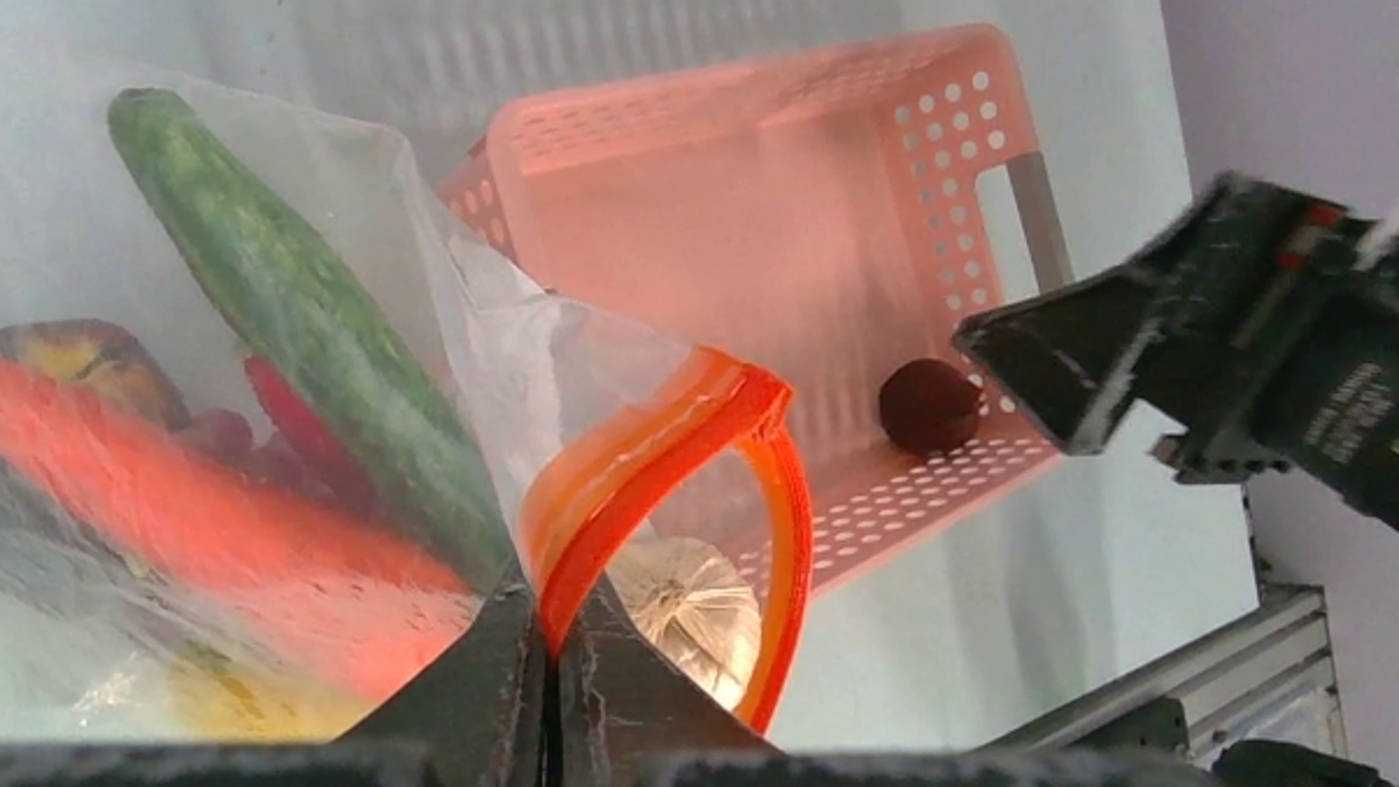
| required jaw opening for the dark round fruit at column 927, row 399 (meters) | 0.049 |
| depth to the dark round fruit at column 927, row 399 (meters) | 0.509 |
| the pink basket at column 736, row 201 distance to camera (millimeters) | 490 |
